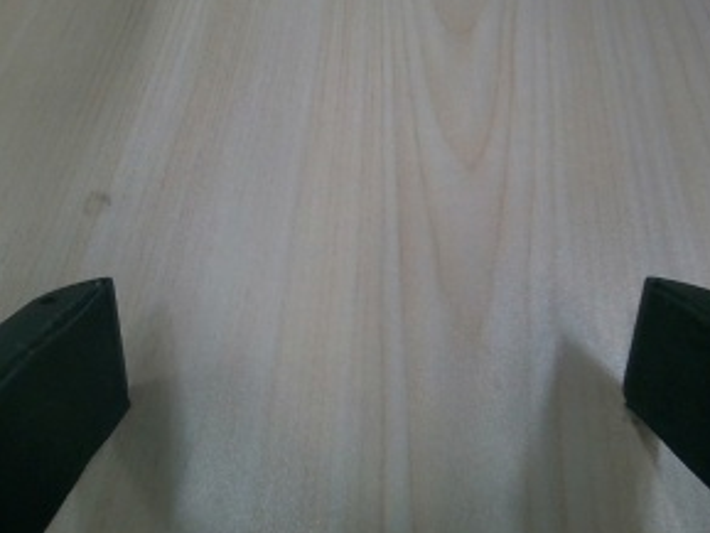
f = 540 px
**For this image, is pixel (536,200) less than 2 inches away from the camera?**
no

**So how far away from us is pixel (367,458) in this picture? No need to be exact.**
4 inches

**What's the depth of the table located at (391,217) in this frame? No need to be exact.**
5 inches

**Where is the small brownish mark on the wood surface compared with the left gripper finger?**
The small brownish mark is above the left gripper finger in the picture.

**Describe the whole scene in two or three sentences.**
The camera looks at a pale wood-grain surface that fills the view. Two dark gripper fingers reach in from the left and right edges, with soft shadows near them. There are no other objects on the surface.

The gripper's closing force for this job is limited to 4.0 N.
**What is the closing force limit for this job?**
4.0 N

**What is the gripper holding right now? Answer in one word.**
Nothing

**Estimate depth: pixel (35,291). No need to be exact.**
4 inches

